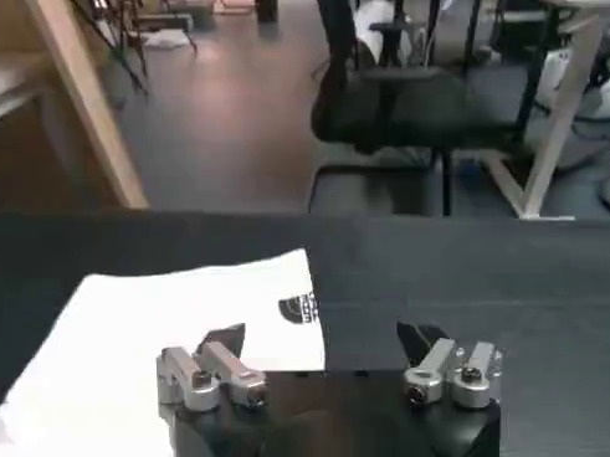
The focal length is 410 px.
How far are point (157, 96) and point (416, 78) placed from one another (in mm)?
2436

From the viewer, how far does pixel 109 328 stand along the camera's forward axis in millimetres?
288

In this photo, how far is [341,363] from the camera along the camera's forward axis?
257 millimetres

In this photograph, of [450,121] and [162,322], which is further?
[450,121]

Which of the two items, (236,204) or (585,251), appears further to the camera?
(236,204)

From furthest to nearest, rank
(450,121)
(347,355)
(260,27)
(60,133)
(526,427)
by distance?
1. (260,27)
2. (450,121)
3. (60,133)
4. (347,355)
5. (526,427)

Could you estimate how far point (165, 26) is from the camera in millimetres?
4329

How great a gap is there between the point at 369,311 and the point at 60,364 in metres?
0.213

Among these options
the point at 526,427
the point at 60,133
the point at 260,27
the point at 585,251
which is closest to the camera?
the point at 526,427

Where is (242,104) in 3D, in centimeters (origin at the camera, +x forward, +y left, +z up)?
(285.3, 43.6, 86.4)

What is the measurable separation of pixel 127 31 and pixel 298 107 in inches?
92.46

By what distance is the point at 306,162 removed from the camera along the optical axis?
215.0 cm

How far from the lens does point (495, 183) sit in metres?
1.820

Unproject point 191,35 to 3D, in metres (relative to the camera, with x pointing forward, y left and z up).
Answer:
(4.362, 1.216, 2.074)

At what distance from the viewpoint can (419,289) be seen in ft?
0.986

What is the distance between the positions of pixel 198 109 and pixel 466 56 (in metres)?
1.925

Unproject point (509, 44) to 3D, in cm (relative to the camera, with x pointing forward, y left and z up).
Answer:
(307.2, -155.5, 139.6)

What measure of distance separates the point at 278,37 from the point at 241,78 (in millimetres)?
1186

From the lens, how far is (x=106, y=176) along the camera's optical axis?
985mm

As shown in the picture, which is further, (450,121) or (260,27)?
(260,27)

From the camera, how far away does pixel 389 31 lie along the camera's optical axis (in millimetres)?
1524

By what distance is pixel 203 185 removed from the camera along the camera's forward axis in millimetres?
2042

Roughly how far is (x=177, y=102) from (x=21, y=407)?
2982 mm
